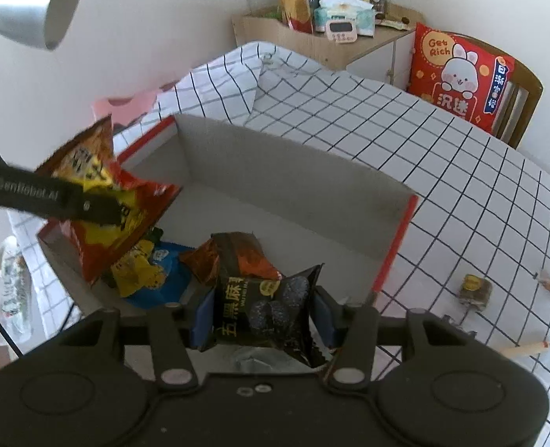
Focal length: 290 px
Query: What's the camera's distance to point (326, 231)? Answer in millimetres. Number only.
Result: 304
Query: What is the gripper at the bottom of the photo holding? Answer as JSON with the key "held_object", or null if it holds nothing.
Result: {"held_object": "shiny black packet"}
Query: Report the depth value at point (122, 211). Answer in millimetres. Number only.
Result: 185
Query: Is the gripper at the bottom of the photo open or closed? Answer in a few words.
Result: Closed on an object
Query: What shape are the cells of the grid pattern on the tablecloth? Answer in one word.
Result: Square
